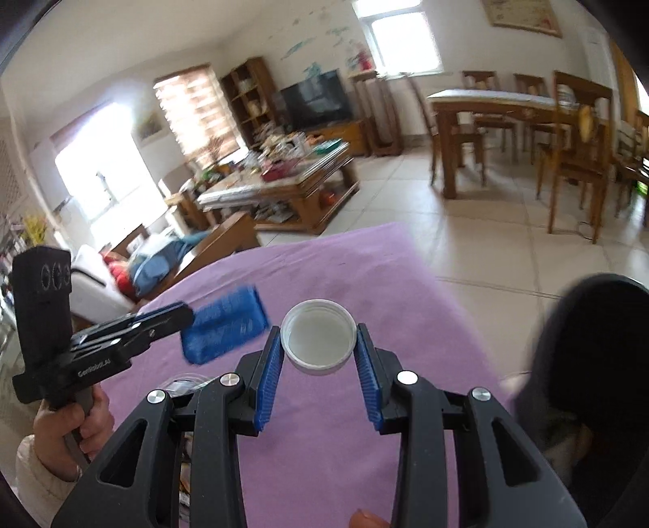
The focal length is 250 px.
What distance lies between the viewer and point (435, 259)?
1241 millimetres

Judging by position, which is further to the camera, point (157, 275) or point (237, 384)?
point (157, 275)

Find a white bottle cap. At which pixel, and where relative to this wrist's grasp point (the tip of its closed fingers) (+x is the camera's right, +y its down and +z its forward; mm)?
(319,343), offset (-1, -5, -21)

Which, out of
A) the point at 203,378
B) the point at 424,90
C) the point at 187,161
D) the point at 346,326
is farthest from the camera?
the point at 187,161

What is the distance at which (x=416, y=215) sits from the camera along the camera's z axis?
5.218 ft

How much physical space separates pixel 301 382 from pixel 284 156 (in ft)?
6.742

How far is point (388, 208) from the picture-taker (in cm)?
177.7

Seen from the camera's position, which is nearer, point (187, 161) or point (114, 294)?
point (114, 294)

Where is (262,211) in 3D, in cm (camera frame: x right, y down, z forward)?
(-51.0, -55.1, 220.0)

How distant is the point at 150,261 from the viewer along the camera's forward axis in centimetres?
84.6

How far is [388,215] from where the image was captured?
5.596 feet

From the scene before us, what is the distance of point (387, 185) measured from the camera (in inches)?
81.45

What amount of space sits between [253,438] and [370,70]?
10.167 ft

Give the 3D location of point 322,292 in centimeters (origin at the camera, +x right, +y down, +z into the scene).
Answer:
(0.4, 2.2, 28.1)

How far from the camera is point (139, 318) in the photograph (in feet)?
0.502

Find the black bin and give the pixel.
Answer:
(588, 345)

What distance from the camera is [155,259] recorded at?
87.0 cm

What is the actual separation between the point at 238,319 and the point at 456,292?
1.096 metres

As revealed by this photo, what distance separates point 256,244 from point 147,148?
3.058m
